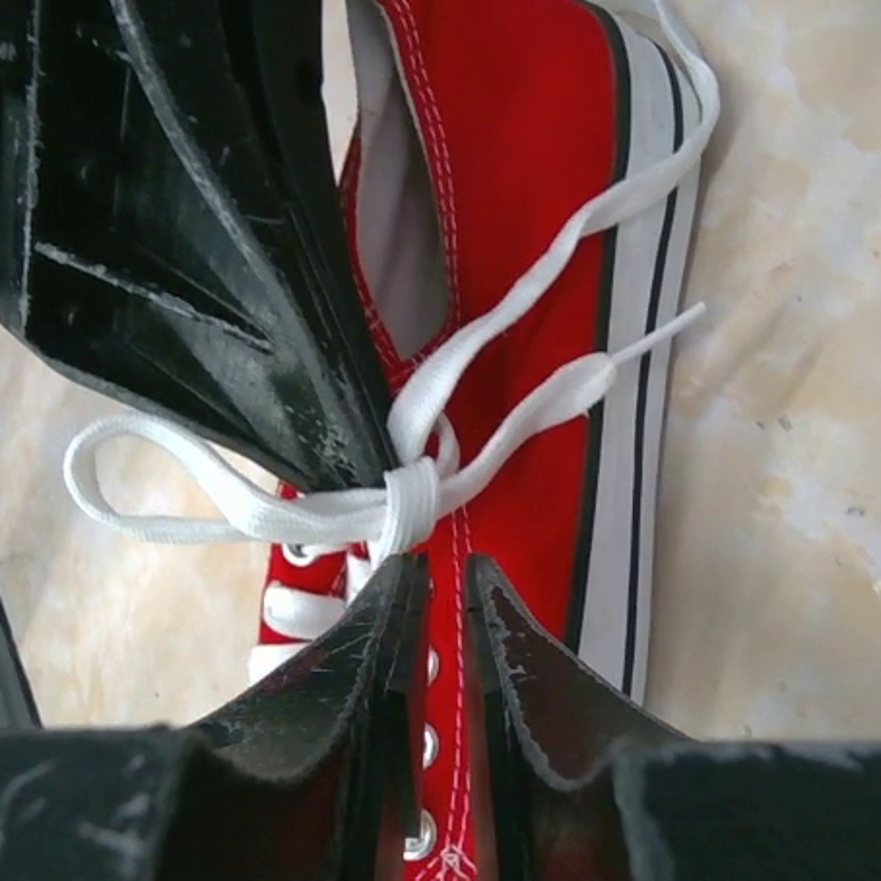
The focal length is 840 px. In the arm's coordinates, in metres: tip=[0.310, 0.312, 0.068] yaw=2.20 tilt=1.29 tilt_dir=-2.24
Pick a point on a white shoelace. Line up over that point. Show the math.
White shoelace: pixel (321, 522)
Where the gripper would land: (606, 603)
Offset right in the image ≈ -0.015 m
Offset up in the image ≈ 0.008 m
Image right, in the arm's axes = (cos(yaw), sin(yaw)) = (cos(2.20), sin(2.20)) = (-0.589, 0.808)
Image up, in the arm's axes = (-sin(yaw), cos(yaw)) = (-0.808, -0.589)
Move = offset right × image right + offset up × image up = -0.015 × (-0.589, 0.808) + 0.008 × (-0.808, -0.589) = (0.002, -0.017) m
New position = tip + move = (0.310, 0.312) + (0.002, -0.017) = (0.312, 0.295) m
Distance to move = √(0.002² + (-0.017)²) = 0.017 m
Already lined up (within 0.02 m)? 0.017 < 0.02, so yes
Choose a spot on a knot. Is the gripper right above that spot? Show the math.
Knot: pixel (412, 480)
Where the gripper would land: (606, 603)
Offset right in the image ≈ 0.000 m
Offset up in the image ≈ 0.015 m
Image right, in the arm's axes = (cos(yaw), sin(yaw)) = (cos(2.20), sin(2.20)) = (-0.589, 0.808)
Image up, in the arm's axes = (-sin(yaw), cos(yaw)) = (-0.808, -0.589)
Move = offset right × image right + offset up × image up = 0.000 × (-0.589, 0.808) + 0.015 × (-0.808, -0.589) = (-0.012, -0.009) m
New position = tip + move = (0.310, 0.312) + (-0.012, -0.009) = (0.298, 0.303) m
Distance to move = √((-0.012)² + (-0.009)²) = 0.015 m
Lined up (within 0.02 m)? 0.015 < 0.02, so yes
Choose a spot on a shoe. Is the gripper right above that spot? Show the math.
Shoe: pixel (538, 115)
Where the gripper would land: (606, 603)
Offset right in the image ≈ 0.017 m (measured parallel to the ground, though from here the point appears left of the landing spot)
Offset up in the image ≈ 0.095 m
Image right, in the arm's axes = (cos(yaw), sin(yaw)) = (cos(2.20), sin(2.20)) = (-0.589, 0.808)
Image up, in the arm's axes = (-sin(yaw), cos(yaw)) = (-0.808, -0.589)
Move = offset right × image right + offset up × image up = 0.017 × (-0.589, 0.808) + 0.095 × (-0.808, -0.589) = (-0.087, -0.042) m
New position = tip + move = (0.310, 0.312) + (-0.087, -0.042) = (0.223, 0.270) m
Distance to move = √((-0.087)² + (-0.042)²) = 0.097 m
Lined up (within 0.02 m)? 0.097 ≥ 0.02, so no
